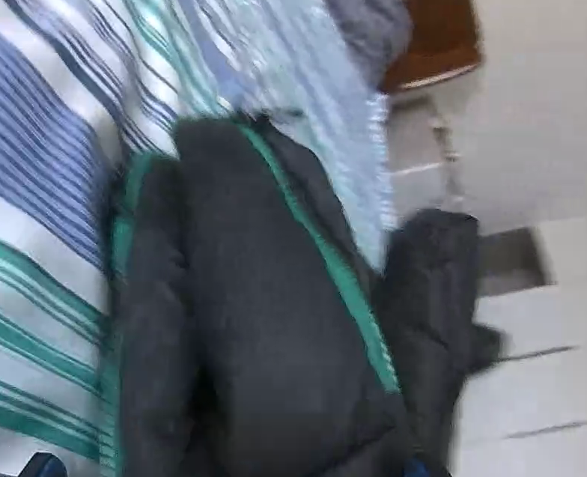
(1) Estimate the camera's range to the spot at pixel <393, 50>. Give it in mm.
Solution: About 1532 millimeters.
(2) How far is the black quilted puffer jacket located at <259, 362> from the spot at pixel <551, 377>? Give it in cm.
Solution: About 265.4 centimeters.
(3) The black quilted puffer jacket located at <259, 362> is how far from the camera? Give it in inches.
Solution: About 5.0 inches.
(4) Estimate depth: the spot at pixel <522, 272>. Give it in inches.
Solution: About 107.5 inches.
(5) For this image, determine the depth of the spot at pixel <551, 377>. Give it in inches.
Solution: About 87.7 inches.
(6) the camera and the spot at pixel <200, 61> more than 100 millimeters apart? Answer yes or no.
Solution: Yes.
